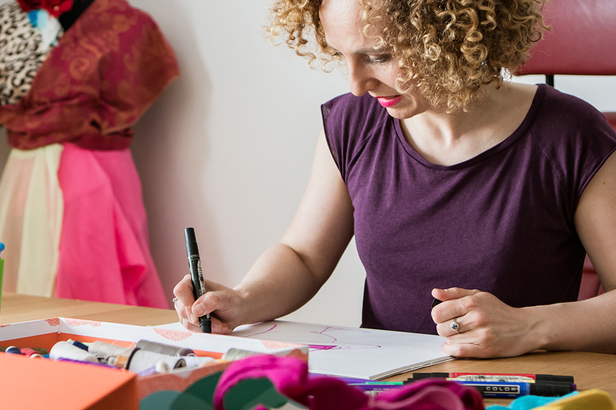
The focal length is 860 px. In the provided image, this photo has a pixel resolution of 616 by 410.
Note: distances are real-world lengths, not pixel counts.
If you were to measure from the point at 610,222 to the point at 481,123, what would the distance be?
0.79 feet

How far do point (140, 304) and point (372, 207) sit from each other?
4.07 feet

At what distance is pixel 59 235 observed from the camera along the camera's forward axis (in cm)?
223

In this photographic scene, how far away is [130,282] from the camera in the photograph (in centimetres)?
236

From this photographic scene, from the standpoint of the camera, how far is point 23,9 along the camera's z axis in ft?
7.45

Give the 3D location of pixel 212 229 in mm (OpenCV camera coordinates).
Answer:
(-289, 74, 2598)

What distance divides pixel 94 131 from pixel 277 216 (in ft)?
1.88

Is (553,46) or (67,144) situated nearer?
(553,46)

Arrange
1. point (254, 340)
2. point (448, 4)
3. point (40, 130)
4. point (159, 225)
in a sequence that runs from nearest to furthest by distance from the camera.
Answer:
point (254, 340)
point (448, 4)
point (40, 130)
point (159, 225)

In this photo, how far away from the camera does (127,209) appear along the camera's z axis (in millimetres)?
2395

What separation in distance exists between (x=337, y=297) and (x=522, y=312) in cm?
142

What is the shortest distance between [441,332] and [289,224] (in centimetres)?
149

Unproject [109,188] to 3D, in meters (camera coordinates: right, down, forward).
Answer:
(-0.54, -0.05, 2.30)

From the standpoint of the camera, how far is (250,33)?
8.12 ft

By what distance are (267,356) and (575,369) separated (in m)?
0.45

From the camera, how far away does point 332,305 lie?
2.43m

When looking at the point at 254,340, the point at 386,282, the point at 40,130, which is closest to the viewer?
the point at 254,340

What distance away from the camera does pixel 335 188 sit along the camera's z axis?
4.78ft

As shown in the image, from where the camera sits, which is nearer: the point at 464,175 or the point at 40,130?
the point at 464,175

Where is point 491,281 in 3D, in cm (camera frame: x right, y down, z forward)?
(26, 11, 129)

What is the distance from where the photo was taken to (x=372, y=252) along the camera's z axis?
138 centimetres

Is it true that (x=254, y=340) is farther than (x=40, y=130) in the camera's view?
No

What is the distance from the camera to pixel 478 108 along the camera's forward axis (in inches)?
53.2
